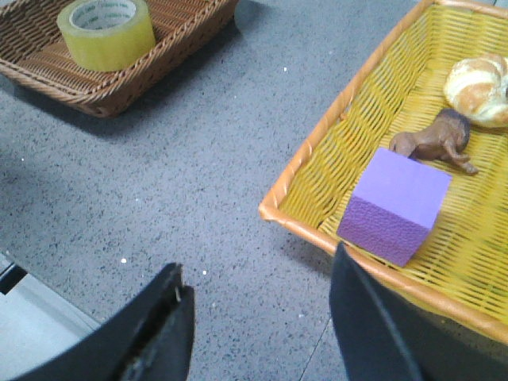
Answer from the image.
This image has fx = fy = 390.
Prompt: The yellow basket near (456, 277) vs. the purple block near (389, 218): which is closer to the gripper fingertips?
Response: purple block

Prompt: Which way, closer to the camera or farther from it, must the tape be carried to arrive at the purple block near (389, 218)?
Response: closer

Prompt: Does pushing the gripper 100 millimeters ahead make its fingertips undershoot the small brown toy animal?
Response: Yep.

